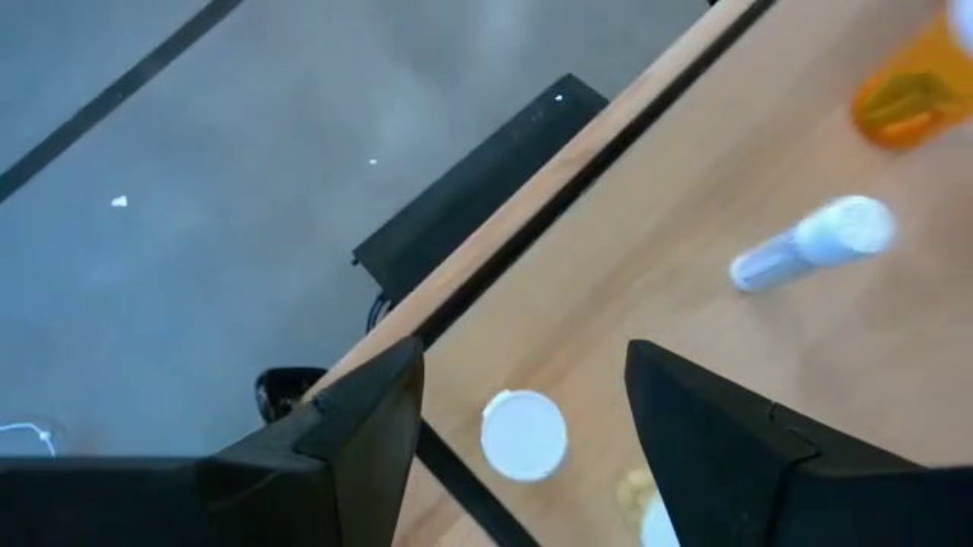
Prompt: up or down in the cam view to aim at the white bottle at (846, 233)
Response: up

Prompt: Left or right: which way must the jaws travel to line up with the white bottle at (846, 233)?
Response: right

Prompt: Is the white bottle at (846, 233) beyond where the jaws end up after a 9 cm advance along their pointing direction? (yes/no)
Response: no

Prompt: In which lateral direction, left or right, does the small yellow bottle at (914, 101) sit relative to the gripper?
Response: right

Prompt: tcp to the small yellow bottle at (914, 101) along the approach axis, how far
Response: 12.0 cm

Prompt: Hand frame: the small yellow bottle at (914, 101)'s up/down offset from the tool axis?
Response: 5.5 cm up

